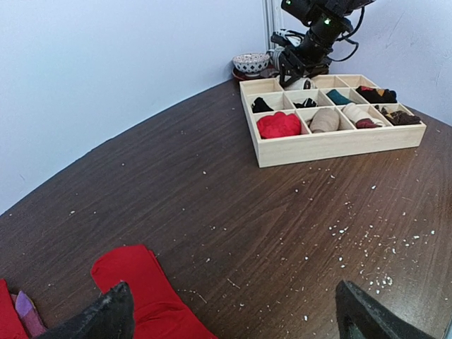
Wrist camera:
1. If the camera pans steadily, which direction, right or left, makes the wooden tray seen at 308,146 drop out of view soonest?
left
2. Suppose the wooden tray seen at 308,146 and a cup placed at the exact middle of the image trade positions. Which way does the cup travel, right or left?
right
